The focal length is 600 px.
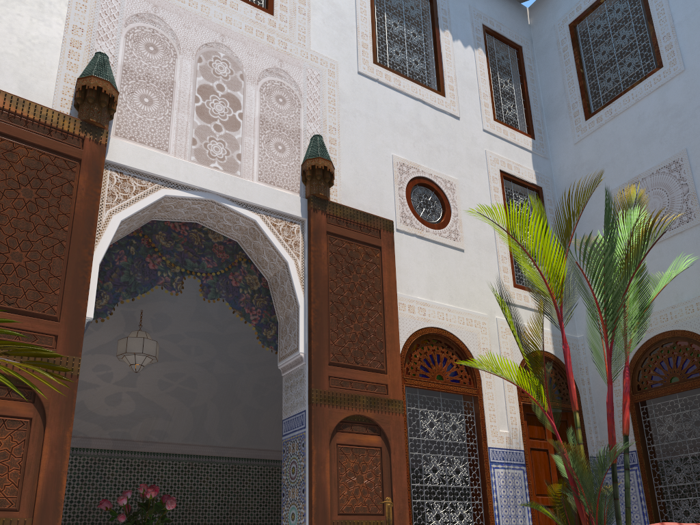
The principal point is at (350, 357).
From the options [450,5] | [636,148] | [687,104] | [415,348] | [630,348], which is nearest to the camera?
[630,348]

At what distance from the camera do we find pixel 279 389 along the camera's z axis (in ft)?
18.4

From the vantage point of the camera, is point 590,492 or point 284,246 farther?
point 284,246

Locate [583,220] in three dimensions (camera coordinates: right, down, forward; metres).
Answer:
(1.78, -1.04, 4.57)

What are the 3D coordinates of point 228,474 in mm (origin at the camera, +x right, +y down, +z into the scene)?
(-1041, 1003, 5136)

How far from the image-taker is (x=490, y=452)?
365cm

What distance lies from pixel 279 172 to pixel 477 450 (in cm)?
201

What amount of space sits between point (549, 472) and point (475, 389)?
79 centimetres

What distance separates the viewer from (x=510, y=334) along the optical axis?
4.06 metres

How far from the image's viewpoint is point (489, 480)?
3.58m

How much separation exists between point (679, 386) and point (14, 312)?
145 inches

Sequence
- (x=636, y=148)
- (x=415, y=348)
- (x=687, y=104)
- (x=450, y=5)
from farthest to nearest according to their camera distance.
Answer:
(x=450, y=5) → (x=636, y=148) → (x=687, y=104) → (x=415, y=348)

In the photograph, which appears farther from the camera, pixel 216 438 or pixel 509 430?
pixel 216 438

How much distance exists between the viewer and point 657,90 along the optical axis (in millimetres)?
4186

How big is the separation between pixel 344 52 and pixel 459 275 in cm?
166

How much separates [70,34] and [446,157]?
2.43 meters

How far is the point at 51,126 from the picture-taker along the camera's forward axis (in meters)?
2.66

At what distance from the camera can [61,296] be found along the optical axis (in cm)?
250

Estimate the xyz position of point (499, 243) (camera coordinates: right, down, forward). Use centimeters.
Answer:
(106, -81, 426)

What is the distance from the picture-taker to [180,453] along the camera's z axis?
16.3 feet

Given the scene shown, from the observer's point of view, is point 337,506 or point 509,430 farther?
point 509,430

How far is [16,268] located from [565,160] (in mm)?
4084

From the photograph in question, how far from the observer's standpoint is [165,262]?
10.4ft
